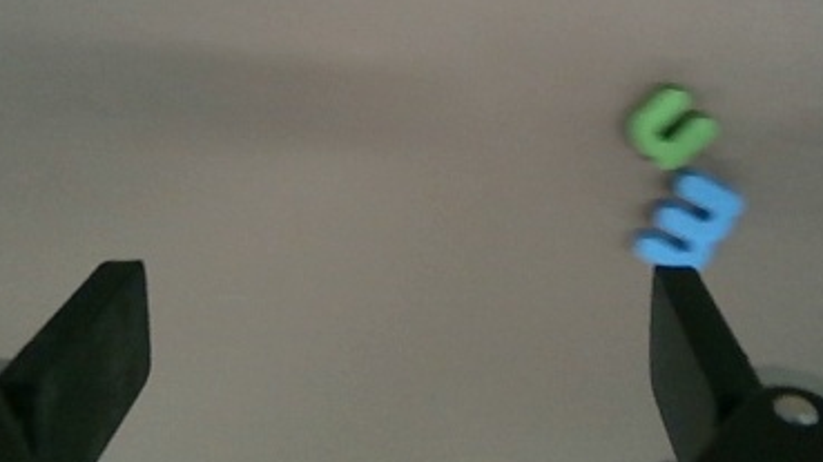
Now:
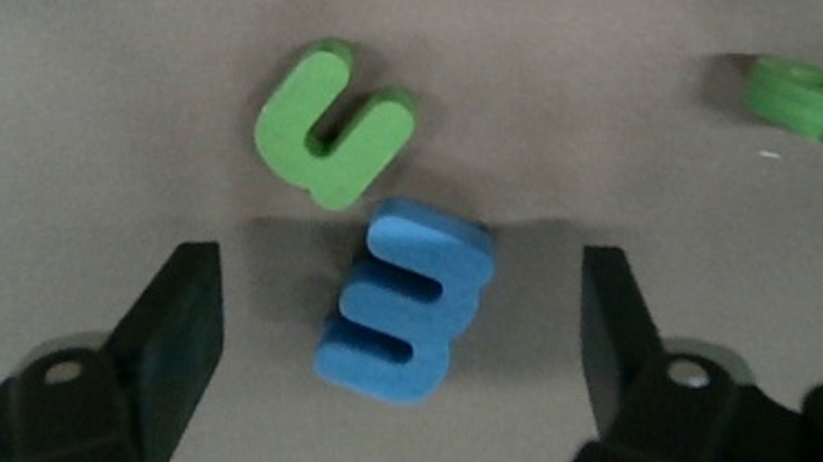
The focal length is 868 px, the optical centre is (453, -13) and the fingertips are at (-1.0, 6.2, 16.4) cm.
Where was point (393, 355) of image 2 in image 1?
[678, 249]
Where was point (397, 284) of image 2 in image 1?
[689, 211]
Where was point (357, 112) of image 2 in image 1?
[687, 121]
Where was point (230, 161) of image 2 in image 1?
[605, 139]
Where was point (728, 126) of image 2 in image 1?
out of view
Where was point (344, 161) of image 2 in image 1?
[677, 145]
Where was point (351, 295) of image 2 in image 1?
[662, 215]
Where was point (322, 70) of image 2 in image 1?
[671, 98]
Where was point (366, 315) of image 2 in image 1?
[669, 226]
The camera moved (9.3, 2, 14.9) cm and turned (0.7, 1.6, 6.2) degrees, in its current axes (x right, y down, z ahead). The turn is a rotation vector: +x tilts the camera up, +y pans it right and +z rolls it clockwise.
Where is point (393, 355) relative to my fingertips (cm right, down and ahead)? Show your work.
Match in image 1: (678, 249)
Lens distortion: small
Corrected for the turn = (678, 249) rotated by (-0.7, -1.6, -6.2) degrees = (680, 234)
Shift in x = 680 - 393 = 287 px
Pixels from centre = 680 - 453 = 227 px
Depth = (focal length * move right - pixels from centre * move ahead) / shift = (868 * 9.3 - 227 * 14.9) / 287 = (8072.4 - 3382.3) / 287 = 4690.1 / 287 = 16.3 cm
Right of the camera = (x - centre x) * depth / focal length = (393 - 453) * 16.3 / 868 = -1.1 cm
Down from the camera = (y - centre y) * depth / focal length = (355 - (-13)) * 16.3 / 868 = 6.9 cm
From the fingertips = (right, down, depth) - fingertips = (-1.1, 6.9, 16.3) - (-1.0, 6.2, 16.4) = (-0.1, 0.7, -0.1) cm
Between the fingers? yes
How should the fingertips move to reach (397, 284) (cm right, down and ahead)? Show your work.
Match in image 1: (689, 211)
Lens distortion: small
Corrected for the turn = (689, 211) rotated by (-0.7, -1.6, -6.2) degrees = (687, 195)
Shift in x = 687 - 397 = 290 px
Pixels from centre = 687 - 453 = 234 px
Depth = (focal length * move right - pixels from centre * move ahead) / shift = (868 * 9.3 - 234 * 14.9) / 290 = (8072.4 - 3486.6) / 290 = 4585.8 / 290 = 15.8 cm
Right of the camera = (x - centre x) * depth / focal length = (397 - 453) * 15.8 / 868 = -1.0 cm
Down from the camera = (y - centre y) * depth / focal length = (284 - (-13)) * 15.8 / 868 = 5.4 cm
From the fingertips = (right, down, depth) - fingertips = (-1.0, 5.4, 15.8) - (-1.0, 6.2, 16.4) = (0.0, -0.8, -0.6) cm
Between the fingers? yes
